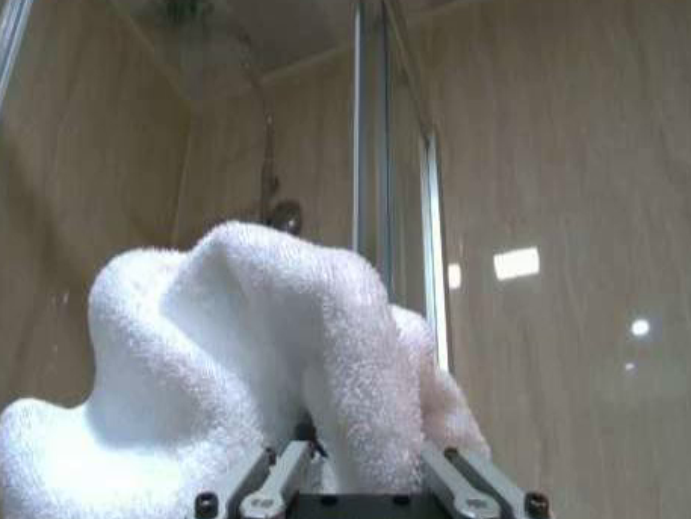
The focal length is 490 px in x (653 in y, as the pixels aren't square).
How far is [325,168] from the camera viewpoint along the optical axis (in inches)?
42.52

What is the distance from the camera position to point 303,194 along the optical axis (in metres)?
1.078

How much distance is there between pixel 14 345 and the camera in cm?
80.9

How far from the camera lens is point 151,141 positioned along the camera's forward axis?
1153mm

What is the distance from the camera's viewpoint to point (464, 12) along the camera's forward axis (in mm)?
1102

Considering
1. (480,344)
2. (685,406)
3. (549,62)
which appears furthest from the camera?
(549,62)

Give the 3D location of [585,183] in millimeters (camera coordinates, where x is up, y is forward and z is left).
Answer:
(98, 868, -416)

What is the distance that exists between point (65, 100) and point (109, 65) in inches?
5.50

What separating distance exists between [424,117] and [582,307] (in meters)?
0.380

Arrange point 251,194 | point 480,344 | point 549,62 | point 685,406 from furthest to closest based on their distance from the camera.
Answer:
point 251,194, point 549,62, point 480,344, point 685,406

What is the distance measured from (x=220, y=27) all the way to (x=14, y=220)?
0.537m

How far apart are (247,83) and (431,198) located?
22.05 inches

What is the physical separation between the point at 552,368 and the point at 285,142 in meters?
0.677

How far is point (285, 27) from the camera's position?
1129 millimetres

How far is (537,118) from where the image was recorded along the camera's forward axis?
94.6 cm

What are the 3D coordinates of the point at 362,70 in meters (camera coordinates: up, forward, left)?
(0.221, 0.777, -0.026)

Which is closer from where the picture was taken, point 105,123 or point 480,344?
point 480,344

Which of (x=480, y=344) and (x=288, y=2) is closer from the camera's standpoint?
(x=480, y=344)

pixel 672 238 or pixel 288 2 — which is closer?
pixel 672 238

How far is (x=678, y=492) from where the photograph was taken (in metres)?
0.676

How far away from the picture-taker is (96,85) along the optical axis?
1.023 meters

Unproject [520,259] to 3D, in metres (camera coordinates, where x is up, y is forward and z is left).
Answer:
(0.000, 0.868, -0.305)

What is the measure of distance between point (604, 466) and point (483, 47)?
0.656 m
